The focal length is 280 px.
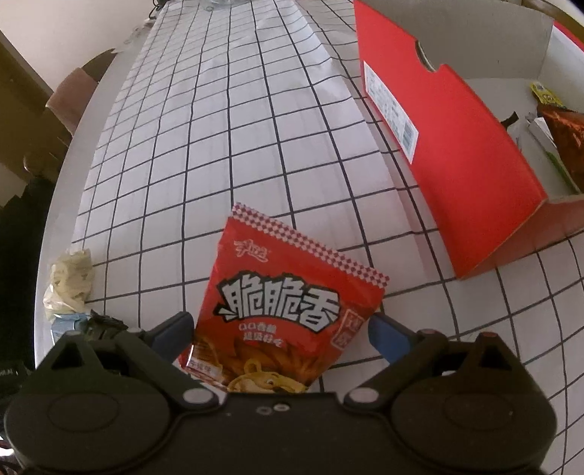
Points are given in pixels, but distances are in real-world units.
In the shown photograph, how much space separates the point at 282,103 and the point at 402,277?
0.204 metres

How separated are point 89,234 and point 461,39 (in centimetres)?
44.6

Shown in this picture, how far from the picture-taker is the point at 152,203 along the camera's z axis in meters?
0.248

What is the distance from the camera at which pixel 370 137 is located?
0.733 feet

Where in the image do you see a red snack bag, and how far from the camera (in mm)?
[288,306], 126 mm

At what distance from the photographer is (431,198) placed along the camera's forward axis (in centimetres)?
18.2

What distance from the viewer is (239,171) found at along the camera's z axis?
0.239m

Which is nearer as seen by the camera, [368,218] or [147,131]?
[368,218]

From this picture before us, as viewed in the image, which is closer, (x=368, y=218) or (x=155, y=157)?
(x=368, y=218)

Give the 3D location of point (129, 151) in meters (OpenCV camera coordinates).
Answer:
(-0.199, -0.109, 0.295)

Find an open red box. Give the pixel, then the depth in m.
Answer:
(451, 143), 0.130 m

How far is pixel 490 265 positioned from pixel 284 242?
13.3 cm

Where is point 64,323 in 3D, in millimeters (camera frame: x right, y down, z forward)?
(-206, 75, 184)

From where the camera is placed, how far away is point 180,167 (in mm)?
259

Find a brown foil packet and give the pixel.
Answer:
(568, 143)

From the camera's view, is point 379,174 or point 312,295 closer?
point 312,295

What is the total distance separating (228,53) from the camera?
343 millimetres

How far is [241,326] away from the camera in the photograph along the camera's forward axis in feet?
0.412

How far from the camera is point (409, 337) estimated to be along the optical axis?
0.091 m

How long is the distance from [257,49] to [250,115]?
154 millimetres
